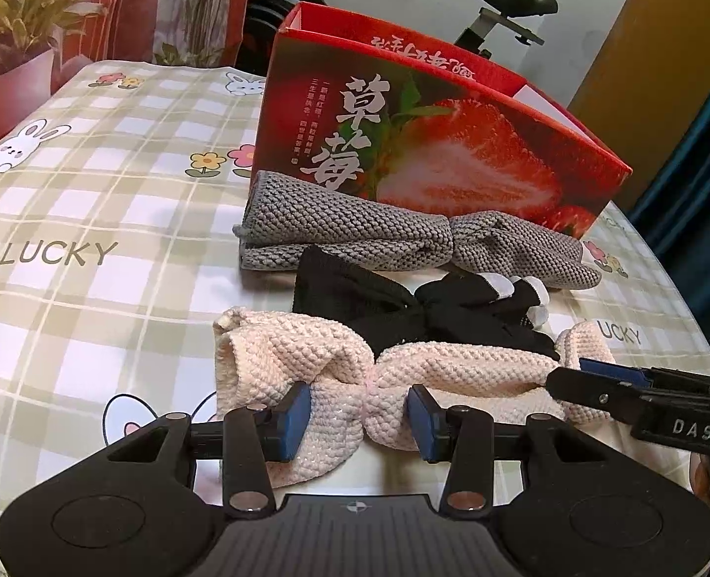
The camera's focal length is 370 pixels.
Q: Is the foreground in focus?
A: Yes, it's fairly sharp.
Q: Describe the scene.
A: A black gripper with blue pads is at a pale pink textured cloth on a checked surface printed with rabbits and flowers. Behind the cloth lie a black fabric item and a grey textured cloth. A red box with a strawberry picture stands at the back.
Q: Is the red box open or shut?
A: The red box is open at the top.
Q: Kindly provide the distance between the surface at 665,313 and the surface at 441,4. Answer in millimeters. Reply in plain English.
A: It's about 1206 mm.
